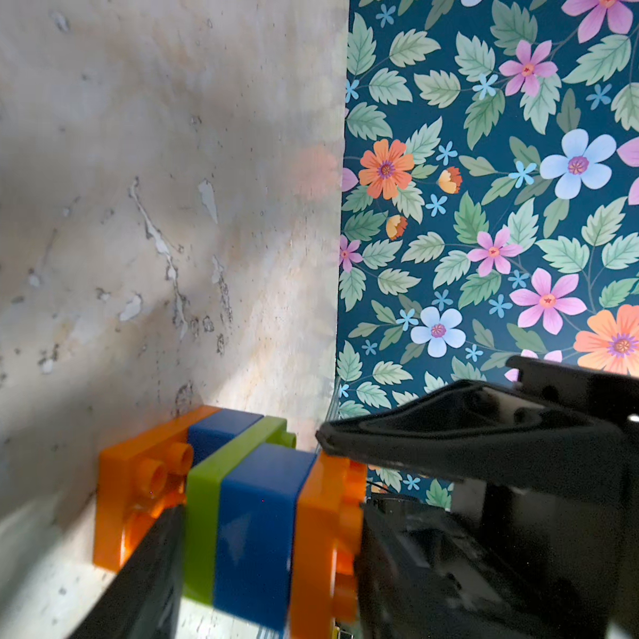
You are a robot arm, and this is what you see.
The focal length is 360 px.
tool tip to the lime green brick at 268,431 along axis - 0.03 metres
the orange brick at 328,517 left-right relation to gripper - Right
